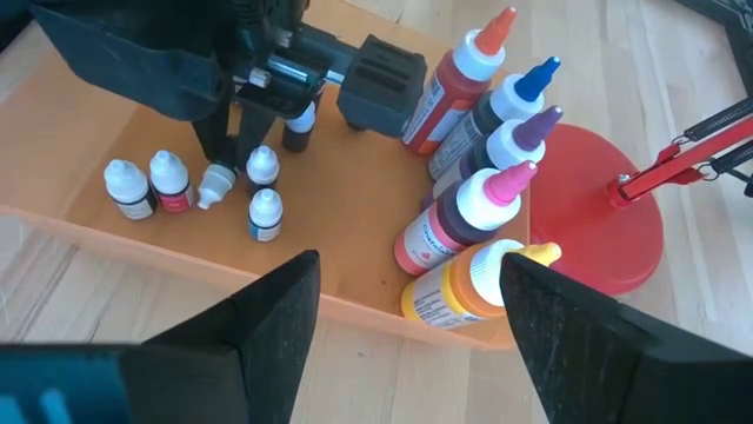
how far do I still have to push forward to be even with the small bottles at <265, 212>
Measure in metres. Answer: 0.091 metres more.
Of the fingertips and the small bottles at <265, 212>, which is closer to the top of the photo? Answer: The small bottles at <265, 212> is closer to the top edge than the fingertips.
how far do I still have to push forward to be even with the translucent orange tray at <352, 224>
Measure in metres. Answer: 0.140 metres more.
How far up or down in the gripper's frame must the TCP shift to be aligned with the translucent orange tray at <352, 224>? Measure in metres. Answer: The gripper should go 0.042 metres down.
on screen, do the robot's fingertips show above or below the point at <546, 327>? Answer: The robot's fingertips appear above the point at <546, 327> in the frame.
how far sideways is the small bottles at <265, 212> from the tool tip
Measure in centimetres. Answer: For the small bottles at <265, 212>: 6.8 centimetres left.
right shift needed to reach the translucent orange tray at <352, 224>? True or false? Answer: false
